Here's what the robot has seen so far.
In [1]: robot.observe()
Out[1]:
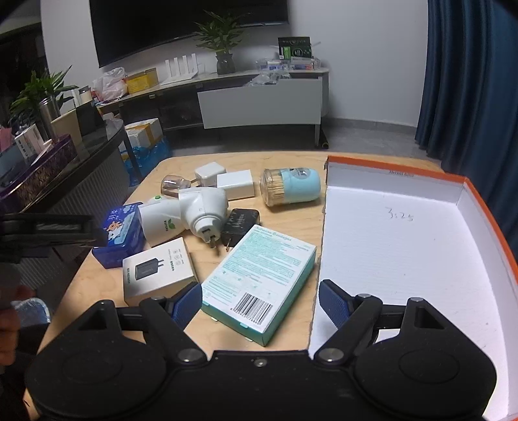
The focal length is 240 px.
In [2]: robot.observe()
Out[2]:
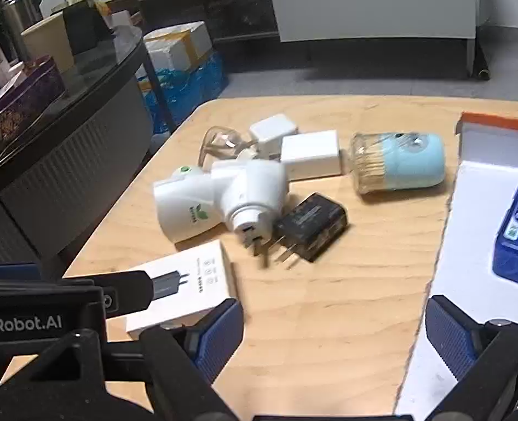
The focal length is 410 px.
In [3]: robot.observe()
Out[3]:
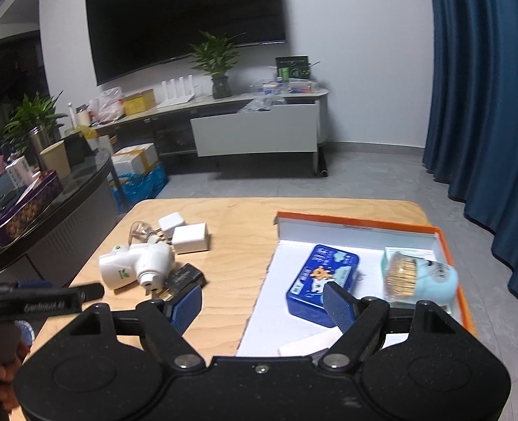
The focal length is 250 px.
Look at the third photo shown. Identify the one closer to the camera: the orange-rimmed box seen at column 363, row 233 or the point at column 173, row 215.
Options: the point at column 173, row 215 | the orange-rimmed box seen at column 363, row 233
the orange-rimmed box seen at column 363, row 233
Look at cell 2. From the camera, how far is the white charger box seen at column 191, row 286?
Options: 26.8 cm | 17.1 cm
26.8 cm
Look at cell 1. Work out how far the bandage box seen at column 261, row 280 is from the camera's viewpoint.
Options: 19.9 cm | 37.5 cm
19.9 cm
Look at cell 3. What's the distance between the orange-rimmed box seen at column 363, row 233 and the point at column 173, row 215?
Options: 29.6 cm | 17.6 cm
29.6 cm
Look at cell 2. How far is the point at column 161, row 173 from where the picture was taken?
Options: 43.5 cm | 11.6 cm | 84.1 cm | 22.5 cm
43.5 cm
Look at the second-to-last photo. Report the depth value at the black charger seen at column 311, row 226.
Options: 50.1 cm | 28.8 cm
28.8 cm
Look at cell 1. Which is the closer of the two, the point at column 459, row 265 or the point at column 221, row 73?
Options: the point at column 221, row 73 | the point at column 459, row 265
the point at column 459, row 265
